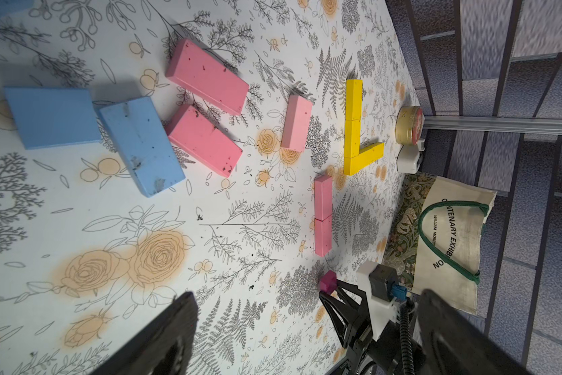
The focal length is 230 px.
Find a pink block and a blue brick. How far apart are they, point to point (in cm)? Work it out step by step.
Pink block: at (195, 70), depth ≈ 17.0 cm
Blue brick: at (130, 119), depth ≈ 14.4 cm
Difference in the image plane ≈ 4.9 cm
Depth difference = 17.0 - 14.4 = 2.6 cm
Total distance = √(difference in the image plane² + depth difference²) = √(4.9² + 2.6²) = 5.5 cm
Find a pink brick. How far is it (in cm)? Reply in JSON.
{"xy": [300, 107], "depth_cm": 26.6}
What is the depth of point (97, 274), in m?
0.155
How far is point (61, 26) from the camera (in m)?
0.125
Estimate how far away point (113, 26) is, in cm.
14.2
